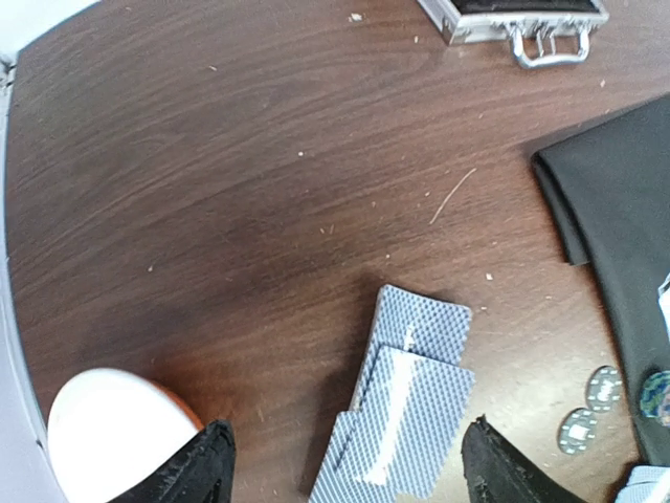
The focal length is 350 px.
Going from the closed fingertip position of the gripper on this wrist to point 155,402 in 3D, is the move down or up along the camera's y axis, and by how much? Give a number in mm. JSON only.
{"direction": "down", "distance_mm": 21}

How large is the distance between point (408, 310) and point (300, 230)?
0.084m

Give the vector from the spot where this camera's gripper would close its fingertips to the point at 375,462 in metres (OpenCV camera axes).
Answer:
(0.017, 0.064, 0.087)

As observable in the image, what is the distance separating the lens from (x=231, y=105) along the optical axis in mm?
234

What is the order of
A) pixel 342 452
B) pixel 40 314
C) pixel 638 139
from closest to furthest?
pixel 342 452, pixel 40 314, pixel 638 139

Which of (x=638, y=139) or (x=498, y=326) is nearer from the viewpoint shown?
(x=498, y=326)

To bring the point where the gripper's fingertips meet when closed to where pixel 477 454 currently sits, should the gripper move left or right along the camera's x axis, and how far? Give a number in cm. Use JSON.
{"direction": "right", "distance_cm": 3.4}

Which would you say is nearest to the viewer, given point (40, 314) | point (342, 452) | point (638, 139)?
point (342, 452)

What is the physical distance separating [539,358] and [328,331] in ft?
0.496

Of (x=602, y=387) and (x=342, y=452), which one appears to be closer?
(x=342, y=452)

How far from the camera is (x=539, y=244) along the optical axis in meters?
0.230

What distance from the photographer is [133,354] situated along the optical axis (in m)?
0.208

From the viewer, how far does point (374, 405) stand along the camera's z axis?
0.184 metres

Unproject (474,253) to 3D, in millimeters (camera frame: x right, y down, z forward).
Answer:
(87, -6, 227)

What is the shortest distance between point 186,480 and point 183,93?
0.869 feet

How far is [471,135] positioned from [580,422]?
9.32 inches

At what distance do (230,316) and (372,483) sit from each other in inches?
5.33

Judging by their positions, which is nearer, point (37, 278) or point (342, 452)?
point (342, 452)

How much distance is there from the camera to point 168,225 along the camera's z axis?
220 mm

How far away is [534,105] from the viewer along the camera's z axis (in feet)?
0.809

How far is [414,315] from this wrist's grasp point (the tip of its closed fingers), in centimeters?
11.7

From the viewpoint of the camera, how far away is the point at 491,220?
9.07 inches

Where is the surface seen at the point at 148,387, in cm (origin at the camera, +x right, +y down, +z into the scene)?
(-10.1, 6.4, 15.3)

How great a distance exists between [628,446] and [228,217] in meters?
0.379

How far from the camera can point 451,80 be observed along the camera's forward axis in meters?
0.245

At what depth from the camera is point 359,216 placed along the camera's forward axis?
0.743 ft

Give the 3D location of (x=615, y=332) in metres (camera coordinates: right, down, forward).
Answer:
(0.212, 0.056, 0.217)
